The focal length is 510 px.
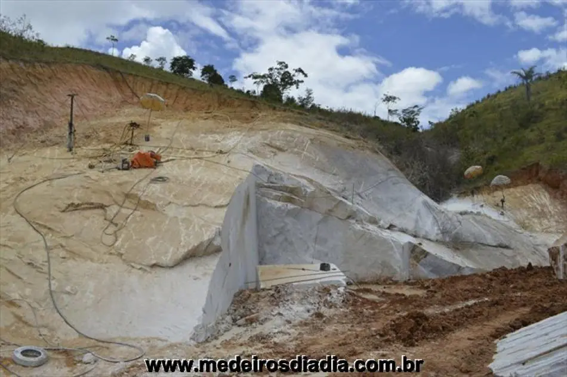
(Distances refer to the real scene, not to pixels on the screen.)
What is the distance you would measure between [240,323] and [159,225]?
6.06 ft

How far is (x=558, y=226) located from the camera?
18031 mm

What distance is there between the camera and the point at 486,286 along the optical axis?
28.9 feet

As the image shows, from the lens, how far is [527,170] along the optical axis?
21109 millimetres

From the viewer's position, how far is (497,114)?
28672 mm

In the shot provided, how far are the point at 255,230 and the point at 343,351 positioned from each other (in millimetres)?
5160

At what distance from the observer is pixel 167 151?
1048cm

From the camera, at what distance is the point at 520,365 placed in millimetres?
3662

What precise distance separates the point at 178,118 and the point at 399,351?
32.7 ft

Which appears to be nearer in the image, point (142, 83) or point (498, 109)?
point (142, 83)

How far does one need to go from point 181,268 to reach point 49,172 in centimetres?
391

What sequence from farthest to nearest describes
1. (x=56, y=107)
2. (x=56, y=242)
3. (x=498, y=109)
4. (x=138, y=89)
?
(x=498, y=109) → (x=138, y=89) → (x=56, y=107) → (x=56, y=242)

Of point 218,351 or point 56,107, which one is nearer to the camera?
point 218,351

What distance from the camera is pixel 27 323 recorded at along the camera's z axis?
5.52 meters

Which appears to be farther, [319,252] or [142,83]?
[142,83]

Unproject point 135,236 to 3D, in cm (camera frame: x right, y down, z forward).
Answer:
(-200, 65, 691)

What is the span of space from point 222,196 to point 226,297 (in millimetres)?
1712

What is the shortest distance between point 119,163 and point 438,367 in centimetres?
679

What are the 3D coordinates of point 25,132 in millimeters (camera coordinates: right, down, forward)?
(-6259, -1371, 12414)

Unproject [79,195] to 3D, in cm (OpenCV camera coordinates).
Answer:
(-308, 10, 771)

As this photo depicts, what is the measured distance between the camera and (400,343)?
17.3ft

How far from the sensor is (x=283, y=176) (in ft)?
35.6

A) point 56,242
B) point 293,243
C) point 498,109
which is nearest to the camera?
point 56,242
